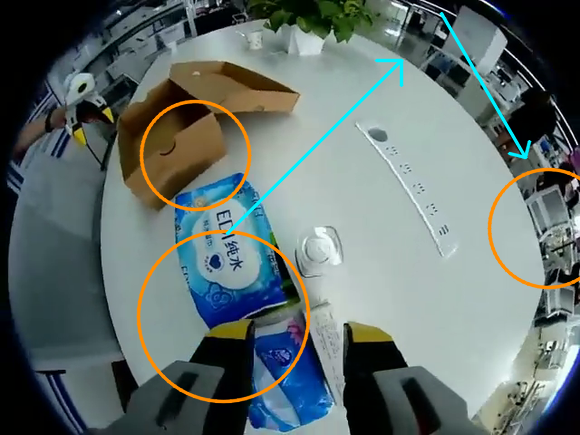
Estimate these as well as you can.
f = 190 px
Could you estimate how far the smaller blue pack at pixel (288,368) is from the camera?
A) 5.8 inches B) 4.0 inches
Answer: A
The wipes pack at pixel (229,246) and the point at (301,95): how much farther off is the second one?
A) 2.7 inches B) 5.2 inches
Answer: B
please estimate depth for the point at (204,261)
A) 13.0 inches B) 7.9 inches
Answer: B
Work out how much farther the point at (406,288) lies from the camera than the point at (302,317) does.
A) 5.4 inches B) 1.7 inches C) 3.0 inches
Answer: B
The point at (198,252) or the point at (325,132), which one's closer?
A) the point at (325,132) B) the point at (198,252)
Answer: B
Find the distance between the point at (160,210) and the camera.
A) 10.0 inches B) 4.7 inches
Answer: A
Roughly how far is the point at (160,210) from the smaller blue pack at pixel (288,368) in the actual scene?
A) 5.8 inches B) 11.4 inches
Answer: B
